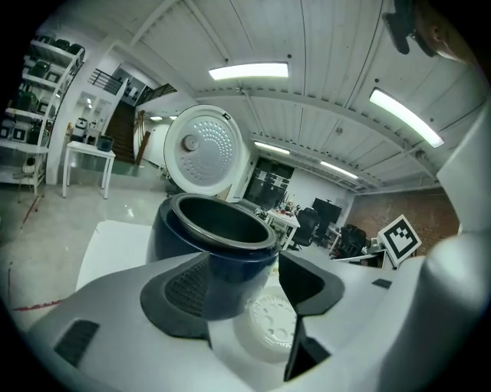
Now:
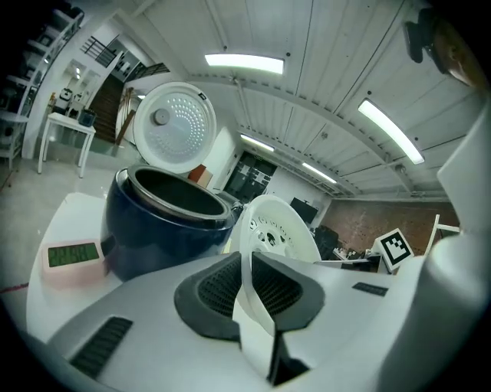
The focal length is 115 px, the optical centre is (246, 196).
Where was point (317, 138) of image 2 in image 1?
[332, 134]
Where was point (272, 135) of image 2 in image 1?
[286, 137]
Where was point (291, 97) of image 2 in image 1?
[299, 98]
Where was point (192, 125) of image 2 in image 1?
[221, 146]
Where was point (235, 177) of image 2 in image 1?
[253, 183]
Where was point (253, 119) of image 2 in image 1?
[265, 124]
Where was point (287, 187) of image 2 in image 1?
[307, 188]
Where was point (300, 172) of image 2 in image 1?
[319, 171]
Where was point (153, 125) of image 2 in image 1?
[183, 152]
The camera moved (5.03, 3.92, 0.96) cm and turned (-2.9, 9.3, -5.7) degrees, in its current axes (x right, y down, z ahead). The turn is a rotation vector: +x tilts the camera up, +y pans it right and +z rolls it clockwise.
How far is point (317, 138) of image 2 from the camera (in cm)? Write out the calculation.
Same point in image 1: (332, 134)
Lens distortion: too large to triangulate
Depth ≈ 231.8 cm
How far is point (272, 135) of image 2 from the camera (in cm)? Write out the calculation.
Same point in image 1: (286, 137)
Lens distortion: too large to triangulate
Depth ≈ 331.4 cm
